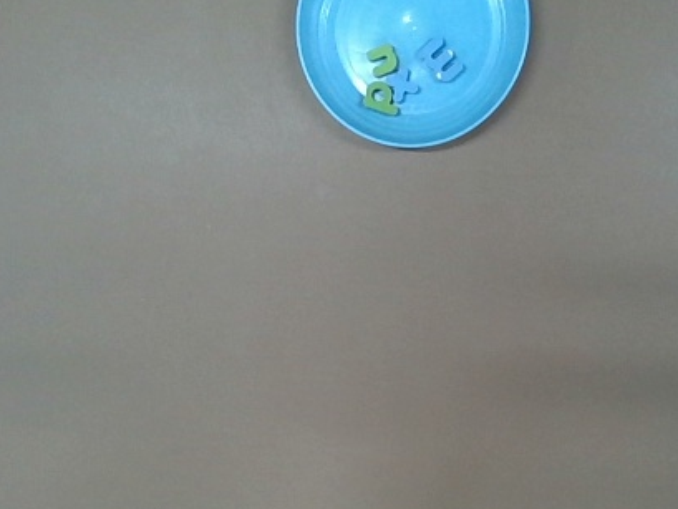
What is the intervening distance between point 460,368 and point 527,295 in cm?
9.6

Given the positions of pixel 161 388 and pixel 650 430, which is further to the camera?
pixel 161 388

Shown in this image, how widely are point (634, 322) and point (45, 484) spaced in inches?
24.62

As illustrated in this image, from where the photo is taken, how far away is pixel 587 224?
57.6cm

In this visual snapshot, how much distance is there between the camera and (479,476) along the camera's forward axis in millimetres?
617

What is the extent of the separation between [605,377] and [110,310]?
0.489 meters

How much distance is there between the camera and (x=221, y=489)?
25.99 inches

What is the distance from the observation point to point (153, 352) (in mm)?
653

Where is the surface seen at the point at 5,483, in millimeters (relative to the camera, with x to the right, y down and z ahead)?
(-354, 245, 695)

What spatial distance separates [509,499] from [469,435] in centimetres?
8.0

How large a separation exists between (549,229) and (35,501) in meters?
0.602

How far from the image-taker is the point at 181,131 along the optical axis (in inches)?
24.57

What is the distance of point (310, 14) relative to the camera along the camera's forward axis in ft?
1.889

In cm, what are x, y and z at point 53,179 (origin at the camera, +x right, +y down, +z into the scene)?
(-27.1, -7.0, 64.8)

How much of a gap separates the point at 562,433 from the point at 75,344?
494 mm

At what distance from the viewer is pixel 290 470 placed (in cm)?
64.6

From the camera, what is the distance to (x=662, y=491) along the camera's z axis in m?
0.591

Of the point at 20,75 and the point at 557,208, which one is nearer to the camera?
the point at 557,208

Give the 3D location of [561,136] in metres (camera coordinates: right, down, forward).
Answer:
(0.200, -0.106, 0.572)

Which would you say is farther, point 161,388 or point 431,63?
point 161,388

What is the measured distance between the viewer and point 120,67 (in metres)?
0.626
